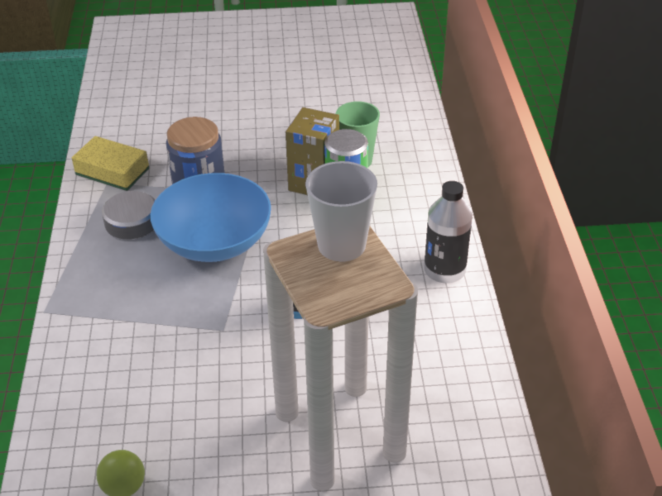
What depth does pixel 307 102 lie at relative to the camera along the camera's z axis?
1795 millimetres

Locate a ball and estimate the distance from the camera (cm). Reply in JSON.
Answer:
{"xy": [120, 473], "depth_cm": 115.1}

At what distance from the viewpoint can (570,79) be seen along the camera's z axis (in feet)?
7.471

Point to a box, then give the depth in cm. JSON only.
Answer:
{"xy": [307, 145], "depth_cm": 153.0}

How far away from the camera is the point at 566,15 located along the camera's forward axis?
3405 mm

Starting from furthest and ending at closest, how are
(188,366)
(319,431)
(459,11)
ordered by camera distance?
(459,11)
(188,366)
(319,431)

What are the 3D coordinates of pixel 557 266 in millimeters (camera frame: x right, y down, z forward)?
(314, 26, 1373)

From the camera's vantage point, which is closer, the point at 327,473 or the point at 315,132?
the point at 327,473

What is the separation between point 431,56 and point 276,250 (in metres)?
2.259

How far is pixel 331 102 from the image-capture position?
5.893ft

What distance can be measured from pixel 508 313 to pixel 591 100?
0.838 meters

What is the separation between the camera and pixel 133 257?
4.907 feet

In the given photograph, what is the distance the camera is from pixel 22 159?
2.808m

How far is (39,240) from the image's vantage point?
101.46 inches

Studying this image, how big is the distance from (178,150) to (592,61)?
44.32 inches

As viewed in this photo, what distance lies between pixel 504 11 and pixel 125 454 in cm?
263.9

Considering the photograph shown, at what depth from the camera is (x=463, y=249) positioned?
141.4 centimetres

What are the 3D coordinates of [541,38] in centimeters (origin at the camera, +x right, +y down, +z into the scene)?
(70.2, -69.9, 329.5)

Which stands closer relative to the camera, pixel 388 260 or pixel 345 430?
pixel 388 260
